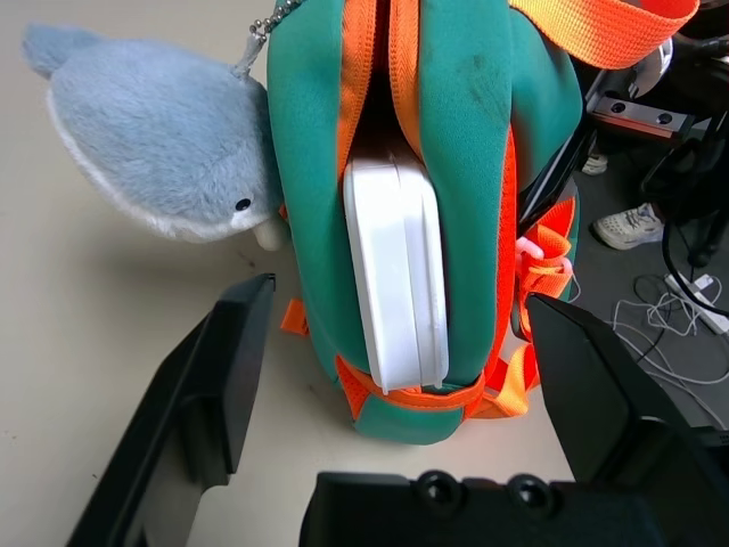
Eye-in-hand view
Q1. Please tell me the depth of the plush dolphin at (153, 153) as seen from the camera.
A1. 140 mm.

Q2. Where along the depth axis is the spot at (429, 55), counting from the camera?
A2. 129 mm.

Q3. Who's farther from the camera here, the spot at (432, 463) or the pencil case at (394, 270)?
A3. The spot at (432, 463).

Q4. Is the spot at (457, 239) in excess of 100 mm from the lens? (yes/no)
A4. Yes.

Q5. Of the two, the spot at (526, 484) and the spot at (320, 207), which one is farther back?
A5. The spot at (320, 207).

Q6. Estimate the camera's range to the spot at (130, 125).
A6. 139 mm.

